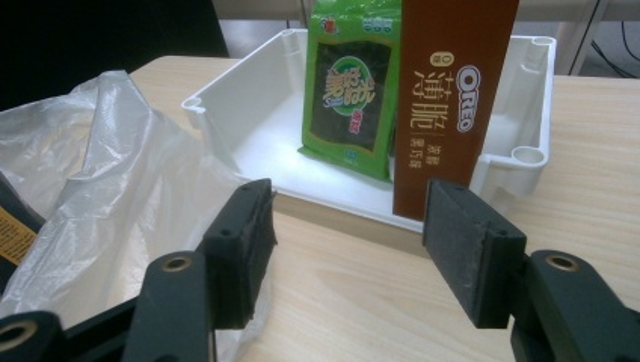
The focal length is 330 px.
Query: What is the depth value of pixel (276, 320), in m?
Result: 0.222 m
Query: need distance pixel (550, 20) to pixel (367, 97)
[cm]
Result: 137.1 cm
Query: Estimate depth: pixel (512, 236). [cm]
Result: 6.9 cm
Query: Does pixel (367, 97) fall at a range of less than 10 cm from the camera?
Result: no
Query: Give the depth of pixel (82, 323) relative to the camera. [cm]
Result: 6.3 cm
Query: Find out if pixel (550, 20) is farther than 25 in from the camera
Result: yes
